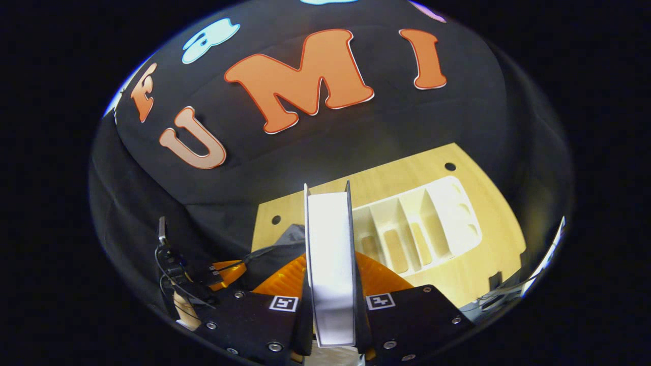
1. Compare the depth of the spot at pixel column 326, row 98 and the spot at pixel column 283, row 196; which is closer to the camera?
the spot at pixel column 326, row 98
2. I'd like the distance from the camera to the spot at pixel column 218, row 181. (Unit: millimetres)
647 mm
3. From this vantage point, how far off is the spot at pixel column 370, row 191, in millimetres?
659 mm
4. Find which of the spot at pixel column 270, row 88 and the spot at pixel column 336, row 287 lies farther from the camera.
the spot at pixel column 270, row 88
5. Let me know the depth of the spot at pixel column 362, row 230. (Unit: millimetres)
508 mm
